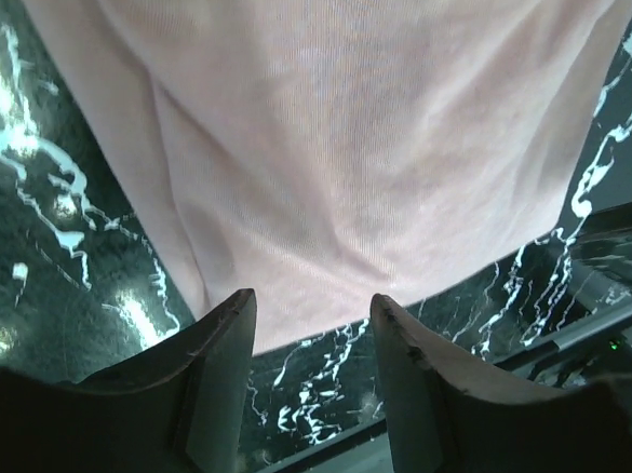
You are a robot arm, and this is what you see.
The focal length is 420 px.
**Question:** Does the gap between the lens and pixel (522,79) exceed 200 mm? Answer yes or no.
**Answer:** No

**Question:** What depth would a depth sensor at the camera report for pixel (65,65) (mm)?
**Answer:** 109

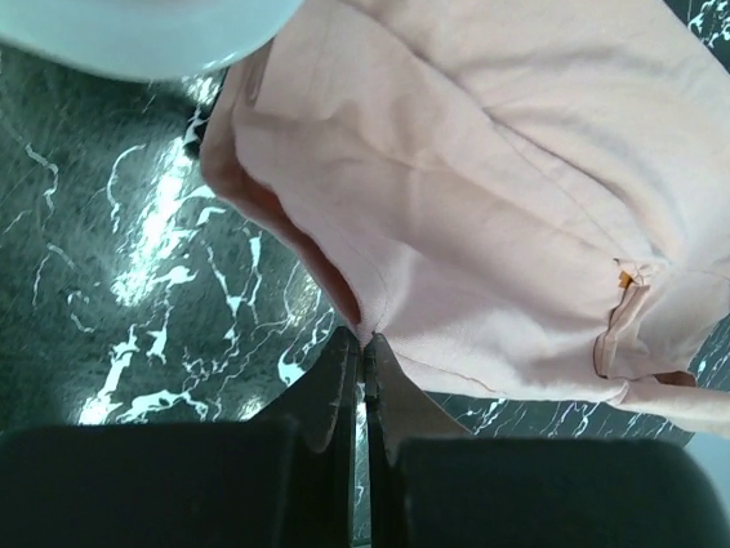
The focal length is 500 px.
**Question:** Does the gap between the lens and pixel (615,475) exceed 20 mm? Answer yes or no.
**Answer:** Yes

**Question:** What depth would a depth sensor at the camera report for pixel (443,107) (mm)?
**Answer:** 241

